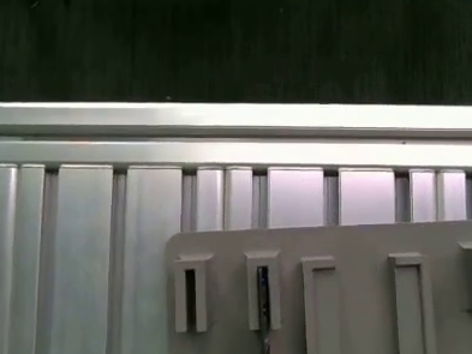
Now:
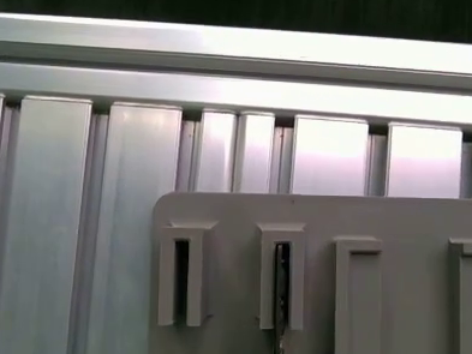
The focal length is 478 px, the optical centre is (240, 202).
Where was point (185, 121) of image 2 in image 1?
[185, 176]
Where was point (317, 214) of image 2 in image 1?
[288, 241]
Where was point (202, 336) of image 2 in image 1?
[208, 338]
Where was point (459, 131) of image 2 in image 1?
[391, 171]
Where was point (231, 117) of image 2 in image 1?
[219, 171]
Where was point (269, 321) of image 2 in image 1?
[256, 323]
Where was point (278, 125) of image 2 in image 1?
[255, 175]
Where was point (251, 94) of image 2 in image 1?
[233, 153]
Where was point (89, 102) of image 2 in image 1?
[110, 167]
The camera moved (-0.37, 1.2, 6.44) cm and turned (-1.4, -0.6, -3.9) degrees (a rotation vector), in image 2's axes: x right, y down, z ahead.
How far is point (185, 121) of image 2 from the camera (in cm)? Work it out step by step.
Same point in image 1: (185, 176)
Lens distortion: small
Without the rotation = (185, 176) rotated by (1.4, 0.6, 3.9) degrees = (192, 161)
Disparity in y = 161 - 121 = 40 px
Pixels from centre = 161 - 202 = -41 px
Depth = (focal length * move down - pixels from centre * move ahead) / disparity = (478 * 1.2 - (-41) * 6.44) / 40 = (573.6 - (-264.04)) / 40 = 837.64 / 40 = 20.9 cm
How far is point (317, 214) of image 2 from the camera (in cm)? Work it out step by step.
Same point in image 1: (288, 241)
Lens distortion: small
Without the rotation = (288, 241) rotated by (1.4, 0.6, 3.9) degrees = (291, 233)
Disparity in x = 291 - 317 = -26 px
Pixels from centre = 291 - 240 = 51 px
Depth = (focal length * move right - pixels from centre * move ahead) / disparity = (478 * (-0.37) - 51 * 6.44) / (-26) = (-176.86 - 328.44) / (-26) = -505.3 / (-26) = 19.4 cm
